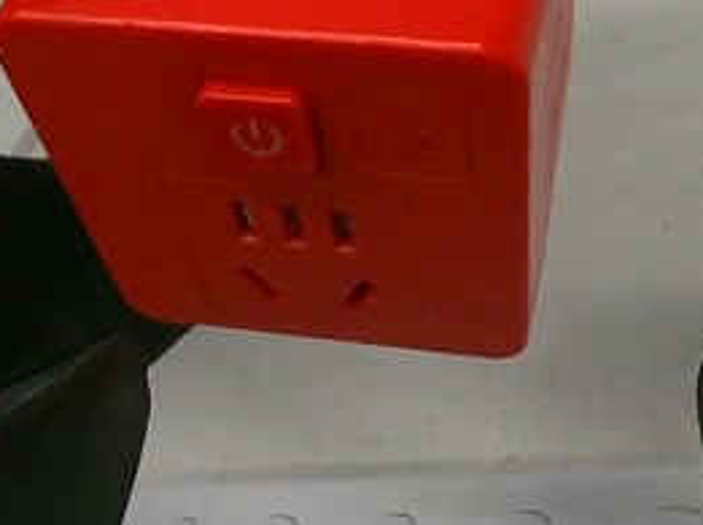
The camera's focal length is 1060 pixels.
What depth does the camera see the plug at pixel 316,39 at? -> approximately 10.6 cm
